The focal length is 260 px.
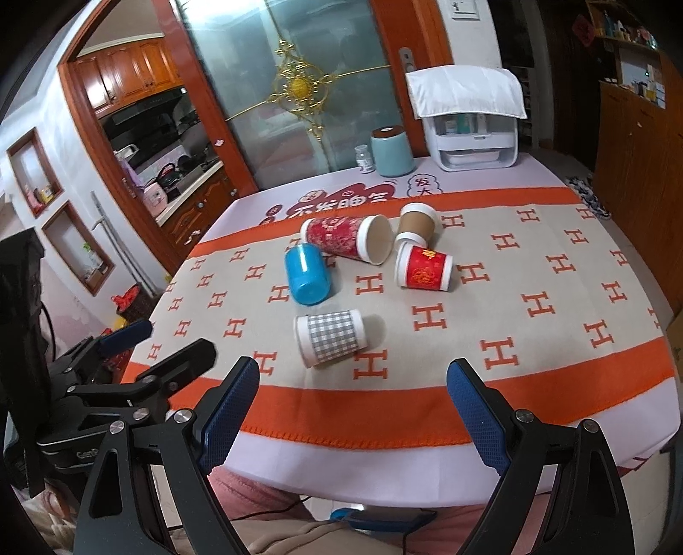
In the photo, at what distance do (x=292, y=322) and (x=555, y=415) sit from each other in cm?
41.7

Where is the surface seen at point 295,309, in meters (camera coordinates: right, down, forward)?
(-0.101, 0.029, 0.451)

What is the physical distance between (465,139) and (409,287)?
18.38 inches

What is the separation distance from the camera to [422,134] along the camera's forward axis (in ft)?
2.330

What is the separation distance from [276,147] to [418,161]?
519 mm

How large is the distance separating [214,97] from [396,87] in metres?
0.640

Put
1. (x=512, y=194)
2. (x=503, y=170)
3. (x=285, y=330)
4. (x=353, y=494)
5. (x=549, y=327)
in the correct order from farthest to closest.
(x=503, y=170) → (x=512, y=194) → (x=285, y=330) → (x=549, y=327) → (x=353, y=494)

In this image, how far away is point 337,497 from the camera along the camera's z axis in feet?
0.781

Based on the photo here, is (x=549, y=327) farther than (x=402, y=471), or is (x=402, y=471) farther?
(x=549, y=327)

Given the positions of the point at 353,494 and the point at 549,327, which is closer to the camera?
the point at 353,494

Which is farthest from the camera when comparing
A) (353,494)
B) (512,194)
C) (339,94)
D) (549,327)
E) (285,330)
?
(339,94)

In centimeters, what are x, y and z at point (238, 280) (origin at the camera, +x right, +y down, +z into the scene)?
(-26.3, -2.9, 56.3)

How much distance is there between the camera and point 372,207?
615 millimetres

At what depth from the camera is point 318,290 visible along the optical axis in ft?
1.391

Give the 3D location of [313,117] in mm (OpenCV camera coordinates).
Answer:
(-137, -601, 742)

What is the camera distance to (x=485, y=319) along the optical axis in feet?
1.110

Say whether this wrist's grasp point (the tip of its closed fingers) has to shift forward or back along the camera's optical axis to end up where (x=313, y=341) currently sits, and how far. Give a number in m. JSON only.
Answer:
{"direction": "forward", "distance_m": 0.193}

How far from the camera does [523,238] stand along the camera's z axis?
1.358 ft

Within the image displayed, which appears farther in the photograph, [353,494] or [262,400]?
[262,400]

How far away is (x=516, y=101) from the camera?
0.432m

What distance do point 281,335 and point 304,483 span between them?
23.8 cm

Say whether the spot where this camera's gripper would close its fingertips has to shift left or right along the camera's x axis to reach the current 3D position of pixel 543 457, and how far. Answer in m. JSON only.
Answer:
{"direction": "right", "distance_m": 0.060}

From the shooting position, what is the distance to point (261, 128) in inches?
30.62

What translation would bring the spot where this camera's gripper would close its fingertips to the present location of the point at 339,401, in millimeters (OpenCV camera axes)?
(-19, 104, 192)

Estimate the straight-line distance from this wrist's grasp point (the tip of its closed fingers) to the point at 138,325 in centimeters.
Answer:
19.4

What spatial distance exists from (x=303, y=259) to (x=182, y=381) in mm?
352

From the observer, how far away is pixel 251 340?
43.2 cm
